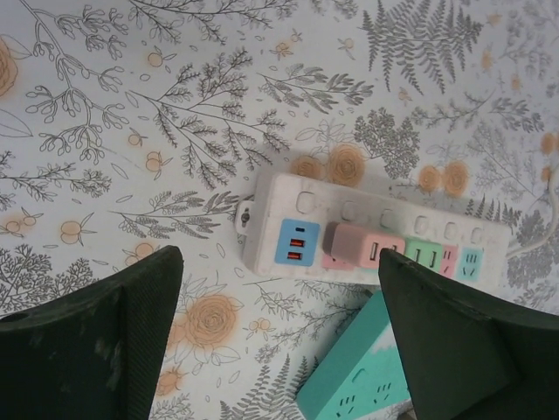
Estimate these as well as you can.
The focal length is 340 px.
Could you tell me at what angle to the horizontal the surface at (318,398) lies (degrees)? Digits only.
79
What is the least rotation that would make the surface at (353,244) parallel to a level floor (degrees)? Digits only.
84
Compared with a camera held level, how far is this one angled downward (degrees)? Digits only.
63
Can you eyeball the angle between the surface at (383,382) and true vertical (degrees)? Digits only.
78
